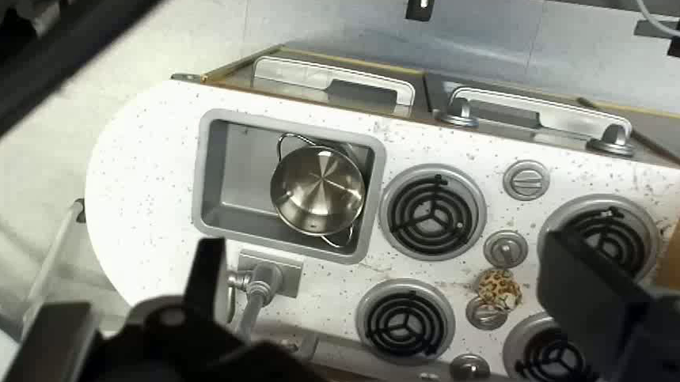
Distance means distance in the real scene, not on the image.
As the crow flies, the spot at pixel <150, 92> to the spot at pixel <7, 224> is 96.5 centimeters.
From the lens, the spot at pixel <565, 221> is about 75.3 centimeters away.
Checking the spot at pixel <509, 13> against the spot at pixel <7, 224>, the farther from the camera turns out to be the spot at pixel <7, 224>.
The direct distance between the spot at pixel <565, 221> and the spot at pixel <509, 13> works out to 60.3 centimeters.
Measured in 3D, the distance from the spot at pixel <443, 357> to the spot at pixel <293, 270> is 24.6 centimeters.
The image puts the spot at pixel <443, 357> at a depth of 84.1 centimeters.
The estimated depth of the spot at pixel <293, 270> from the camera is 82.8 centimeters.
